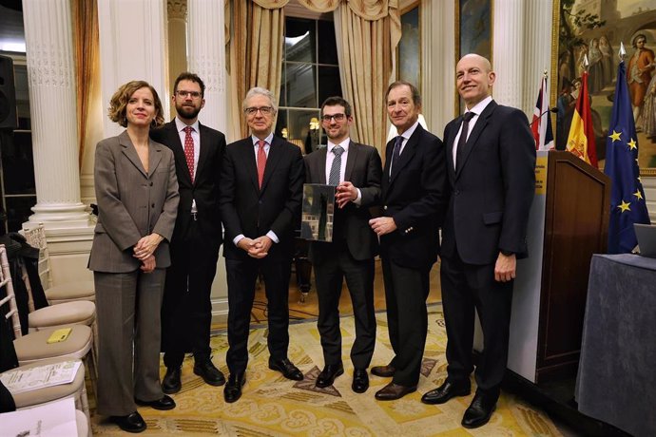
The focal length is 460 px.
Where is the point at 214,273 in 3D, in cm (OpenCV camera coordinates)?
(-76, 36, 305)

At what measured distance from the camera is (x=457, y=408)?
267 cm

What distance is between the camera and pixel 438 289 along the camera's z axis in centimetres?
560

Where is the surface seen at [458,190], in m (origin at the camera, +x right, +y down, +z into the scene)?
(0.70, -0.15, 2.46)

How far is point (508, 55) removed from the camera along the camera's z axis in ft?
18.2

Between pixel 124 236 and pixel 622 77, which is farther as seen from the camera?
pixel 622 77

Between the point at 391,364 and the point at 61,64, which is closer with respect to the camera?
the point at 391,364

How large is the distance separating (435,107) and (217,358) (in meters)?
5.45

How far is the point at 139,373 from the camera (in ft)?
8.66

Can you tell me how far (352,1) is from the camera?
23.4ft

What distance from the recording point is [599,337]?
2215 millimetres

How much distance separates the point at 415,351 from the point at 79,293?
2312 millimetres

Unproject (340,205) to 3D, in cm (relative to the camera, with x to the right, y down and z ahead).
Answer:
(7, -7, 265)

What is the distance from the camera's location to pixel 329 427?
8.21 feet

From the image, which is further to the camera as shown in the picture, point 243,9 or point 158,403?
point 243,9

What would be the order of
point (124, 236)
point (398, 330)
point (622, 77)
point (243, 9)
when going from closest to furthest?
1. point (124, 236)
2. point (398, 330)
3. point (622, 77)
4. point (243, 9)

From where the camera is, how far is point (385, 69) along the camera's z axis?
753cm

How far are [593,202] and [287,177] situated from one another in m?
1.81

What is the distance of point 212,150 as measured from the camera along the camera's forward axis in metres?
2.89

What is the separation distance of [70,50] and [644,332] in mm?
4584

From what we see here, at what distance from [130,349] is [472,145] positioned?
7.04 feet

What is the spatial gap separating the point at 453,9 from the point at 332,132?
202 inches

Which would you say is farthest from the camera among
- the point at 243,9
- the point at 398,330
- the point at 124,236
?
the point at 243,9
